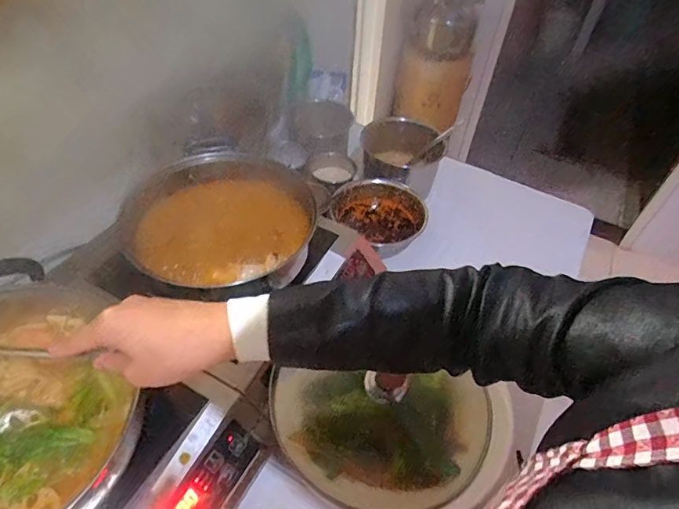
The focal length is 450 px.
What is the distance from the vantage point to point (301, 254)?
2.191 ft

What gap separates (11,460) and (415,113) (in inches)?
96.93

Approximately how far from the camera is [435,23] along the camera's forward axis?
1855 millimetres

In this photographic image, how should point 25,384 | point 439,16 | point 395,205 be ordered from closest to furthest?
point 25,384
point 395,205
point 439,16

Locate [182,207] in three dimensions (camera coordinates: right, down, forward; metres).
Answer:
(-0.235, -0.070, 0.682)

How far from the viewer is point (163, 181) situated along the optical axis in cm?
70.4

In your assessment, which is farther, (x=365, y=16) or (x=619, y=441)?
(x=365, y=16)

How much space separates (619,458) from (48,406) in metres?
0.523

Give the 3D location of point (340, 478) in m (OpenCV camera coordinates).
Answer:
(0.001, 0.261, 0.523)

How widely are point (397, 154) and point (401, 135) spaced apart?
67 millimetres

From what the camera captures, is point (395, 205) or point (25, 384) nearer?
point (25, 384)

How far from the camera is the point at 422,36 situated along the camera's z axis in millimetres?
1967

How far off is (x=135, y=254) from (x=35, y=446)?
0.272 metres

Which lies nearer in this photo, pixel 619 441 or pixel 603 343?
pixel 619 441

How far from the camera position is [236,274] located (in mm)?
625

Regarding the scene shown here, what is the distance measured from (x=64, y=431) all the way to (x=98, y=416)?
3.3cm

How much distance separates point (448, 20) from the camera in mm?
1779

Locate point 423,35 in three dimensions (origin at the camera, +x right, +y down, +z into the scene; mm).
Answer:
(367, -957, 1947)

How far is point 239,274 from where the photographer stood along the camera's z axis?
622 mm

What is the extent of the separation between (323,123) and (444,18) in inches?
43.37

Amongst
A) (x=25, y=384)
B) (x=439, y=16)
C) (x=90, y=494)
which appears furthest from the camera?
(x=439, y=16)

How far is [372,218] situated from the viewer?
90.6 centimetres

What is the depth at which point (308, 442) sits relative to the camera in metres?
0.537
